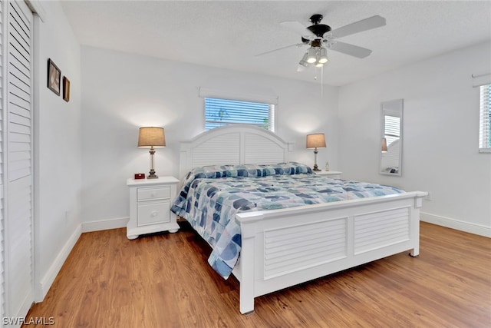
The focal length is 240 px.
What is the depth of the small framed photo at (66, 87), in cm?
237.1
